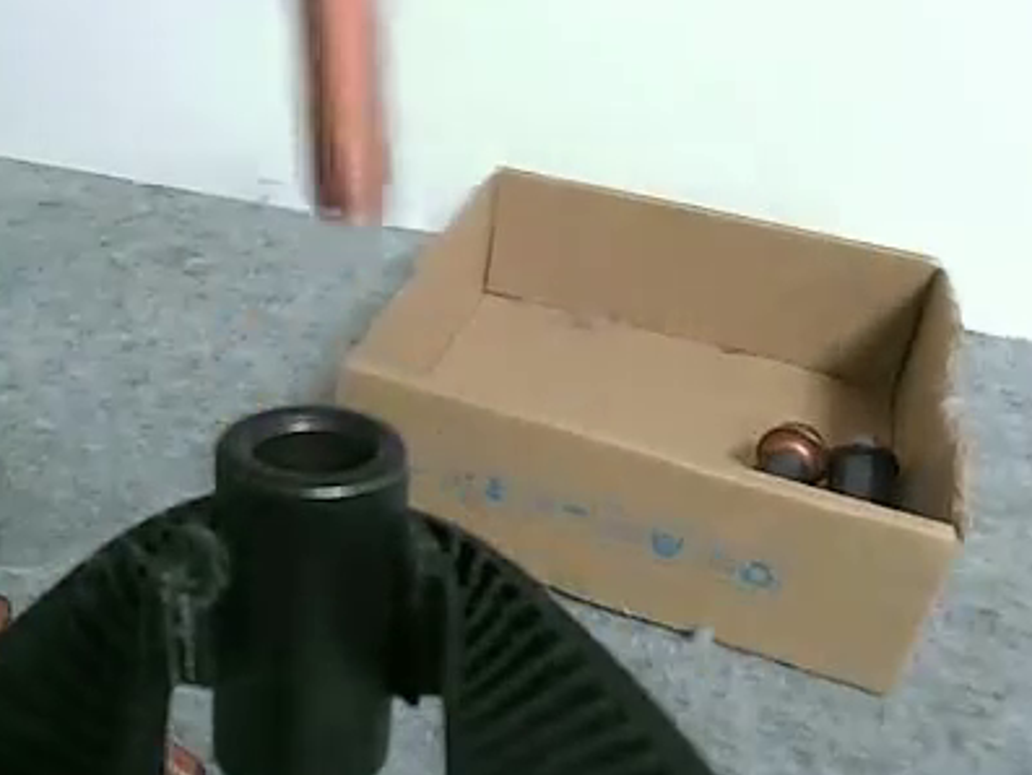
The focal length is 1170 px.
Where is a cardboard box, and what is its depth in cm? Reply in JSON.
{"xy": [586, 354], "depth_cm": 41.2}
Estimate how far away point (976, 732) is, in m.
0.28
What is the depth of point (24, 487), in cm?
33.7
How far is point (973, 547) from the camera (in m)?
0.34
